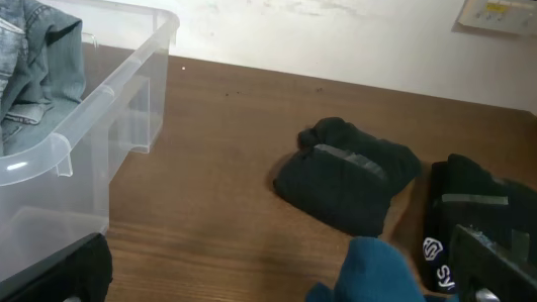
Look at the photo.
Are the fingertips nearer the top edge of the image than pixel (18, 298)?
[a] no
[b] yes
b
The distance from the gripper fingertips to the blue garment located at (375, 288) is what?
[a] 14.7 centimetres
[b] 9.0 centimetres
b
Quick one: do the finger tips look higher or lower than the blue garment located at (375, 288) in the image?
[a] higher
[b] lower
a
